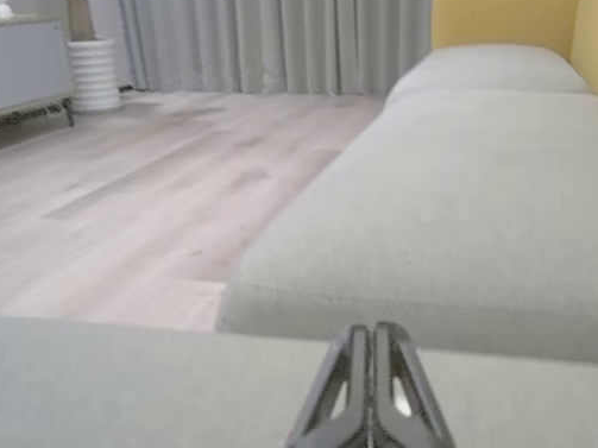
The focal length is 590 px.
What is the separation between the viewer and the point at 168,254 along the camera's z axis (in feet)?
4.848

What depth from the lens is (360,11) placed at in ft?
11.317

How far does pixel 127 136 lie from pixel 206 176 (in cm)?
81.3

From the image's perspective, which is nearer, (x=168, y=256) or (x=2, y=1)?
(x=168, y=256)

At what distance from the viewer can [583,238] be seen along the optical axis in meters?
0.546

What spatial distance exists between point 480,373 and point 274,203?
1486 mm

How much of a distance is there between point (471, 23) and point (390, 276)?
2306mm

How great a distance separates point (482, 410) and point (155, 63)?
3906mm

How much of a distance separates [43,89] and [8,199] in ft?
3.181

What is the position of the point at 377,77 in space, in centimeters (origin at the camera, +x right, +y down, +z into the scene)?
(46.6, -84.9, 353.6)

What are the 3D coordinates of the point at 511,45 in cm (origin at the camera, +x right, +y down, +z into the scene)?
(82.6, -69.0, 229.2)

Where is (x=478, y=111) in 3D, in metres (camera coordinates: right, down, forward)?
(0.343, -0.215, 1.124)

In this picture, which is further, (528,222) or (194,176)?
(194,176)

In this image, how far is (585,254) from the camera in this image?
0.518 meters

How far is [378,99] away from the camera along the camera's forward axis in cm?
339.1

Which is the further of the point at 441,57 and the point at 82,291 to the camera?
the point at 441,57

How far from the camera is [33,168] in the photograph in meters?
2.311

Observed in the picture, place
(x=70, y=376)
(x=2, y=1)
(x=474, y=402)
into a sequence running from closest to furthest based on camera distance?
(x=474, y=402)
(x=70, y=376)
(x=2, y=1)

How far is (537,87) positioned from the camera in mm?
1524

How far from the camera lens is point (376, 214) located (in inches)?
24.84

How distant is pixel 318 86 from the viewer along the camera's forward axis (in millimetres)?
3657

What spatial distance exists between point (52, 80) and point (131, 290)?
186.3 cm

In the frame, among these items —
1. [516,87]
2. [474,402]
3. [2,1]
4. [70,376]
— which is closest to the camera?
[474,402]
